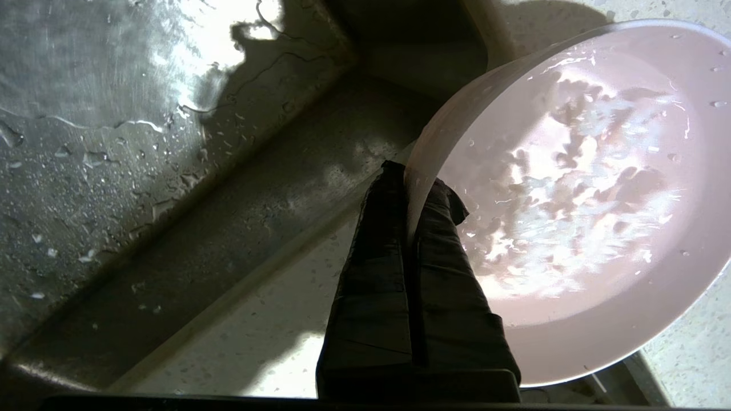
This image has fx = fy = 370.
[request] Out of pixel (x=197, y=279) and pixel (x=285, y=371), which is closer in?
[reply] pixel (x=285, y=371)
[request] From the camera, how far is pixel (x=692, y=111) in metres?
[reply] about 0.135 m
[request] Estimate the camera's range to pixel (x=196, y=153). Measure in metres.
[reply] about 0.331 m
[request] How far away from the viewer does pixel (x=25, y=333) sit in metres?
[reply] about 0.364 m
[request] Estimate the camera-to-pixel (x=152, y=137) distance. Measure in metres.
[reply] about 0.318 m
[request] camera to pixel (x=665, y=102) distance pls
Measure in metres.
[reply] about 0.134 m
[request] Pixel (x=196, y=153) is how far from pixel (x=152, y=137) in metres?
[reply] about 0.038 m
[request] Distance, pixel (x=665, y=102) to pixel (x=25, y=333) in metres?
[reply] about 0.529 m
